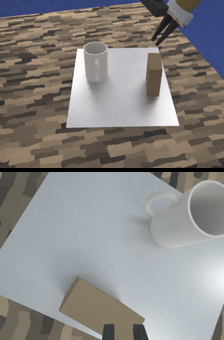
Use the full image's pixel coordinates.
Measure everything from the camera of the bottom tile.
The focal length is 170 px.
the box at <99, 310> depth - 17.2 centimetres
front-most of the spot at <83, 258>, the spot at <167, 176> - The spot at <83, 258>
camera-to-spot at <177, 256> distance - 30.5 centimetres
